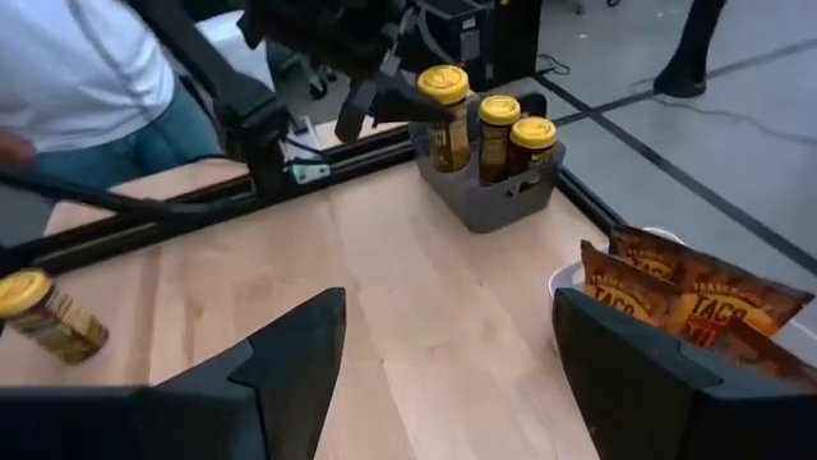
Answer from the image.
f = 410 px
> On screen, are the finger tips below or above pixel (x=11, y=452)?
above
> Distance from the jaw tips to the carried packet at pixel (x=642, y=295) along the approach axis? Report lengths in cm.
about 17.7 centimeters
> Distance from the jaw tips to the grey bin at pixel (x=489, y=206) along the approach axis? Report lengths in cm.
about 37.1 centimeters
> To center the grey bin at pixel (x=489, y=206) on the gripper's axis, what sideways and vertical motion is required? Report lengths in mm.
right by 82 millimeters, then down by 88 millimeters
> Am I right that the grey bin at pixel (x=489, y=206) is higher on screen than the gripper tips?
yes
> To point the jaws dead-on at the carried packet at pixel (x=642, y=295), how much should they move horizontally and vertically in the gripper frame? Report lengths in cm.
right by 16.4 centimeters, then down by 9.9 centimeters
